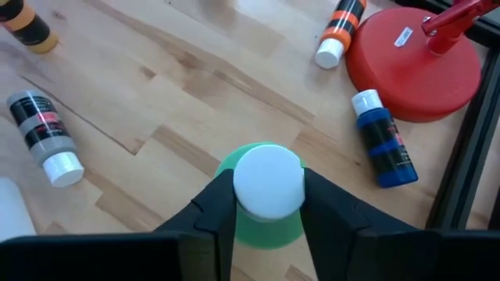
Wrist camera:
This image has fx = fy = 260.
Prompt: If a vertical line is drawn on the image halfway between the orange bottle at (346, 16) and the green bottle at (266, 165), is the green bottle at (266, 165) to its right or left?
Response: left

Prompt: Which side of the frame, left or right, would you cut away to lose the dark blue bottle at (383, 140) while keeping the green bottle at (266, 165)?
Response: right

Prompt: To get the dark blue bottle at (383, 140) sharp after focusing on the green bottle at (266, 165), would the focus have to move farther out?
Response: yes

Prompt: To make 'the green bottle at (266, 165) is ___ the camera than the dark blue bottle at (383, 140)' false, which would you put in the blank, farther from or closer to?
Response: farther from

